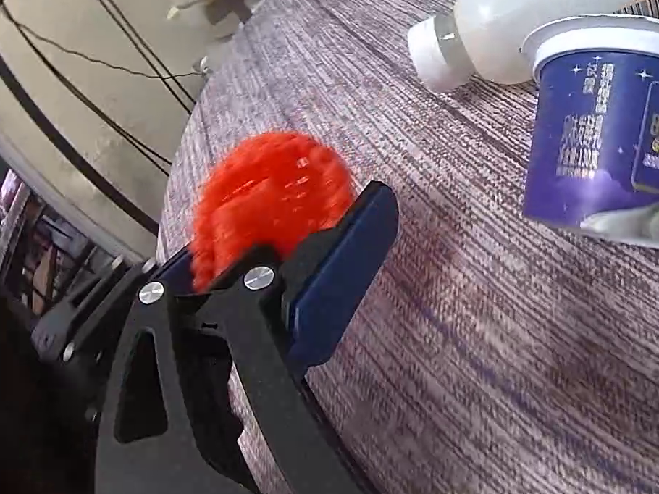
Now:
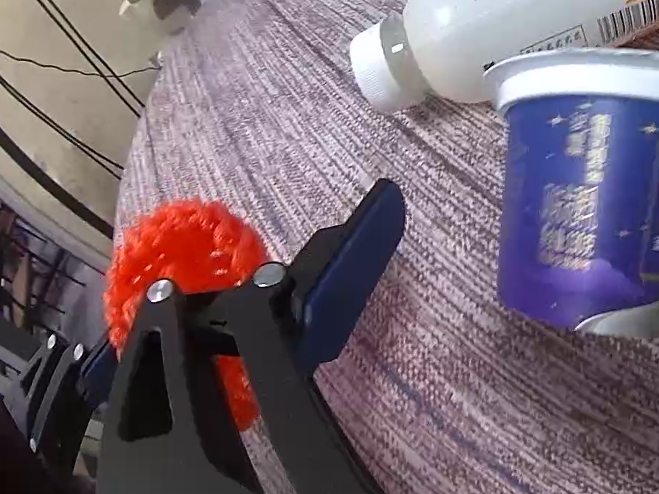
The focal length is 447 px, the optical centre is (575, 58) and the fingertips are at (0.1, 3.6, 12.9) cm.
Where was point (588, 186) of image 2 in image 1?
[595, 115]
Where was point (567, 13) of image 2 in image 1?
[588, 5]
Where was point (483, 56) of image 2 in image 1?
[520, 40]
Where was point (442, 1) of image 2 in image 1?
out of view
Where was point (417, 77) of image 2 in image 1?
[465, 60]
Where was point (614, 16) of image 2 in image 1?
[626, 10]
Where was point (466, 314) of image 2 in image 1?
[495, 255]
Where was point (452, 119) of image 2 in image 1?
[491, 100]
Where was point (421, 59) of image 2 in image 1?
[468, 44]
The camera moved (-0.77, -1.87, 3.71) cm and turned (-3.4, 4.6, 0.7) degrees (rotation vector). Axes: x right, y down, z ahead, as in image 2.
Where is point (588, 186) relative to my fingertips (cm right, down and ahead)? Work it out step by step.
Match in image 1: (595, 115)
Lens distortion: small
Corrected for the turn = (595, 115) rotated by (3.4, -4.6, -0.7) degrees = (560, 88)
Parallax in y = 88 - 186 = -98 px
Pixels from centre = 88 - 58 = 30 px
Depth = (focal length * move down - pixels from centre * move ahead) / parallax = (447 * (-1.87) - 30 * 3.71) / (-98) = (-835.89 - 111.3) / (-98) = -947.19 / (-98) = 9.7 cm
Right of the camera = (x - centre x) * depth / focal length = (588 - 575) * 9.7 / 447 = 0.3 cm
Down from the camera = (y - centre y) * depth / focal length = (186 - 58) * 9.7 / 447 = 2.8 cm
Offset = (right, down, depth) - fingertips = (0.3, 2.8, 9.7) - (0.1, 3.6, 12.9) = (0.2, -0.8, -3.2) cm
Between the fingers? maybe
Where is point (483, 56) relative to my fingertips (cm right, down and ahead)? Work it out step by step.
Match in image 1: (520, 40)
Lens distortion: small
Corrected for the turn = (520, 40) rotated by (3.4, -4.6, -0.7) degrees = (482, 14)
Parallax in y = 14 - 56 = -42 px
Pixels from centre = 14 - 58 = -44 px
Depth = (focal length * move down - pixels from centre * move ahead) / parallax = (447 * (-1.87) - (-44) * 3.71) / (-42) = (-835.89 - (-163.24)) / (-42) = -672.65 / (-42) = 16.0 cm
Right of the camera = (x - centre x) * depth / focal length = (483 - 575) * 16.0 / 447 = -3.3 cm
Down from the camera = (y - centre y) * depth / focal length = (56 - 58) * 16.0 / 447 = -0.1 cm
Offset = (right, down, depth) - fingertips = (-3.3, -0.1, 16.0) - (0.1, 3.6, 12.9) = (-3.4, -3.7, 3.1) cm
Between the fingers? no
